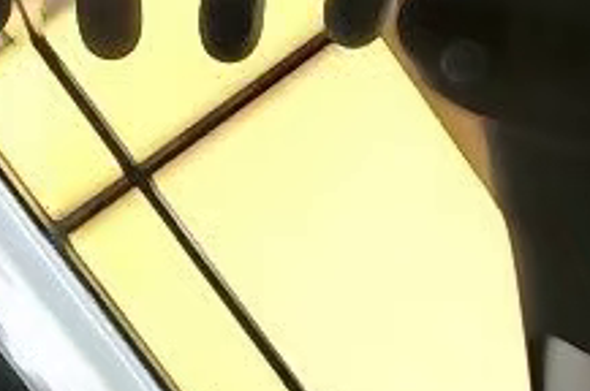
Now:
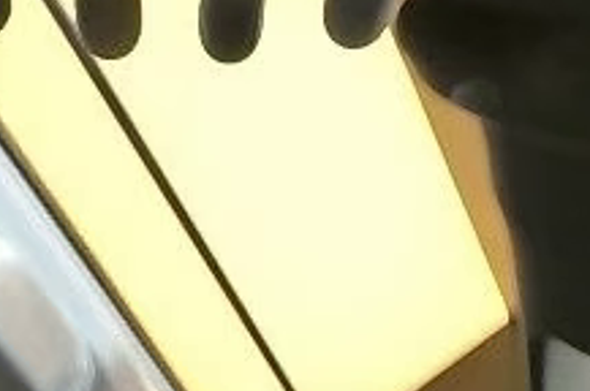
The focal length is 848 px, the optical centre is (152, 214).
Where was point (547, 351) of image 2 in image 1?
on the gripper
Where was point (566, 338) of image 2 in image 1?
on the gripper
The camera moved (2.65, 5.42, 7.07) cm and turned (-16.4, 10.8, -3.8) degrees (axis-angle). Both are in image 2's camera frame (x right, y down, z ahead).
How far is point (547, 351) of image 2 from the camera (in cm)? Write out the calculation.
In image 1: it moves with the camera, so can't triangulate
Depth by eye: about 7.9 cm
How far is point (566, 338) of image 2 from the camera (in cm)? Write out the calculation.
In image 1: it moves with the camera, so can't triangulate
Depth by eye: about 6.9 cm
